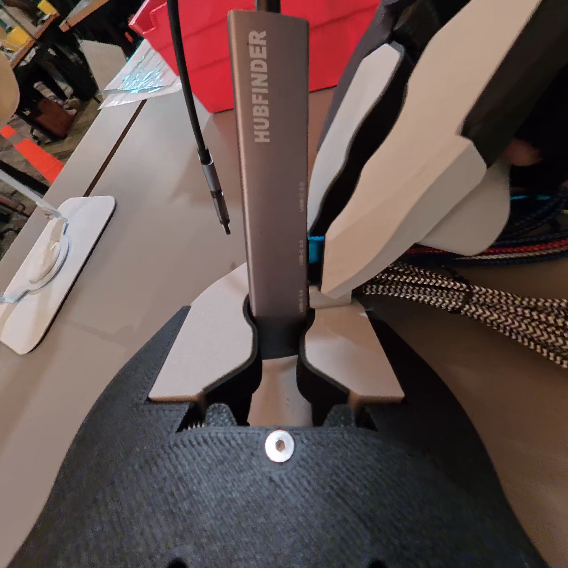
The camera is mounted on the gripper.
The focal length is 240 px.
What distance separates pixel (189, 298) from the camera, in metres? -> 0.213 m.
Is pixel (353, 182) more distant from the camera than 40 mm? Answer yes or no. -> Yes.
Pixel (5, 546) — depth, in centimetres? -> 19.1 cm.
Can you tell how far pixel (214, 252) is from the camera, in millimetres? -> 222 mm.
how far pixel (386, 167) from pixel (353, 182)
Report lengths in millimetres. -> 21 mm.
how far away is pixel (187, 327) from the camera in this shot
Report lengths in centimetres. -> 8.5 cm.
